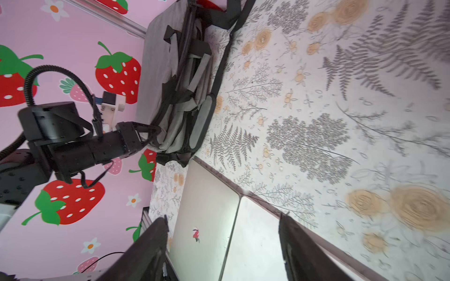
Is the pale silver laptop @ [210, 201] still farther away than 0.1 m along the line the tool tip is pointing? Yes.
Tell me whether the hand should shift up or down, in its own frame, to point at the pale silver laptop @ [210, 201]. The gripper should go down.
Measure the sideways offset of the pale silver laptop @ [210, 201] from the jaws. 0.03 m left, approximately.
